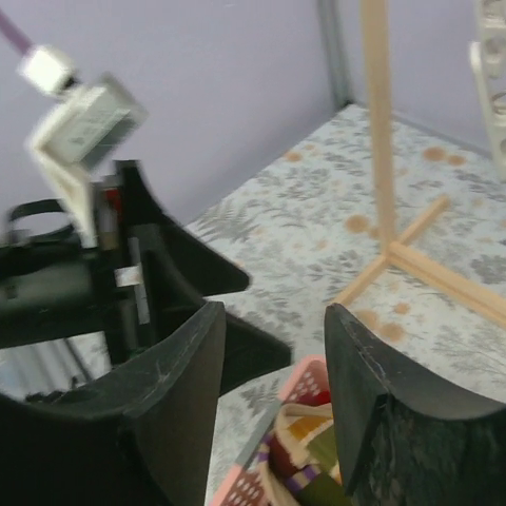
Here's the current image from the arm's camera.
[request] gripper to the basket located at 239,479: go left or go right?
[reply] Left
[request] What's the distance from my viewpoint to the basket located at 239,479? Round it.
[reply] 46cm
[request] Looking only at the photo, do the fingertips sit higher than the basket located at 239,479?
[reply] Yes
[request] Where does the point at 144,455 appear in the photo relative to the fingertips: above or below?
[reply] Below
